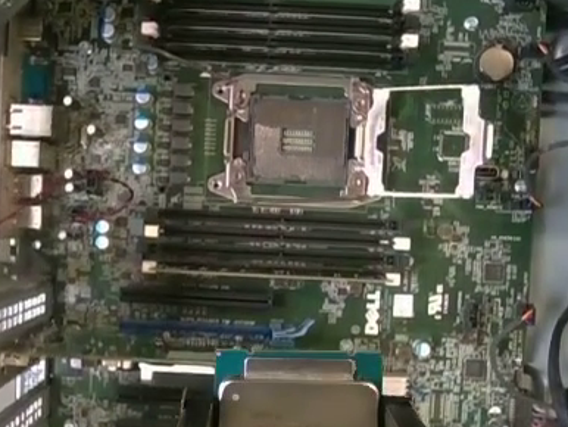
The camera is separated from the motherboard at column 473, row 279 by 35.5 cm.
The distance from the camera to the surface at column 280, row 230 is 34.7 cm.
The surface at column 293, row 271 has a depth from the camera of 34.8 cm.
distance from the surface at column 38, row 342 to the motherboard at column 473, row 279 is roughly 25.2 cm
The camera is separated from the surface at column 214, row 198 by 34.7 cm.
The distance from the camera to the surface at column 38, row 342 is 30.1 cm.
